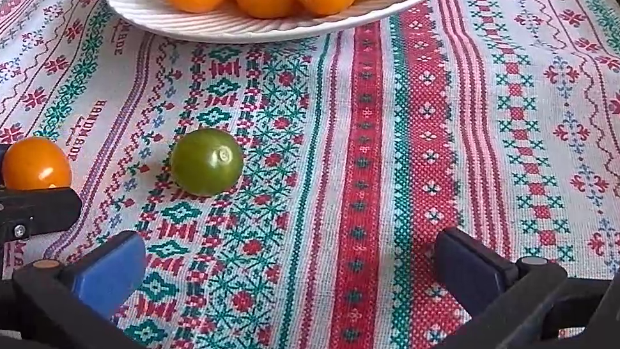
right or left: to end up in the horizontal centre of the frame, which way does the green tomato near (205, 159) move?
Right.
In this gripper camera view, is the green tomato near (205, 159) too wide to fit between fingers that open to 4 cm? (Y/N)
N.
